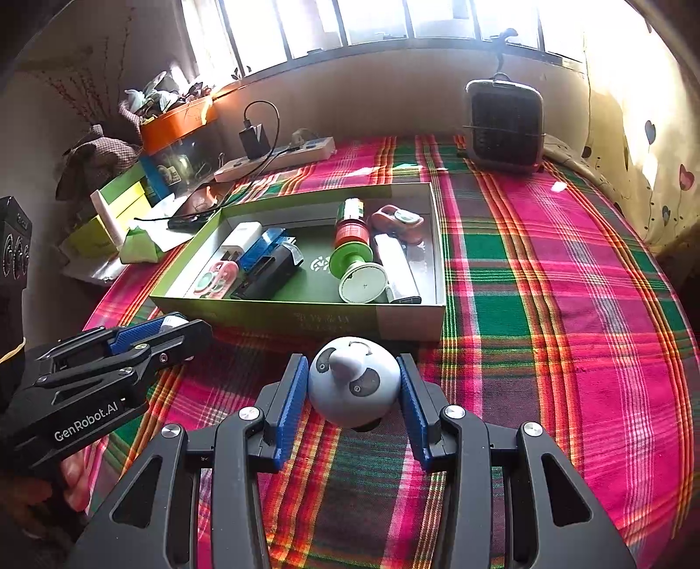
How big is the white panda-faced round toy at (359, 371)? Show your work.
Real size ≈ 3.9 cm
Opposite edges: (327, 420), (378, 344)
Apparent size = sqrt((378 - 327)^2 + (420 - 344)^2) = 92 px
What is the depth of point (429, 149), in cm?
40.0
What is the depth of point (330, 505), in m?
0.105
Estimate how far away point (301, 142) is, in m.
0.458
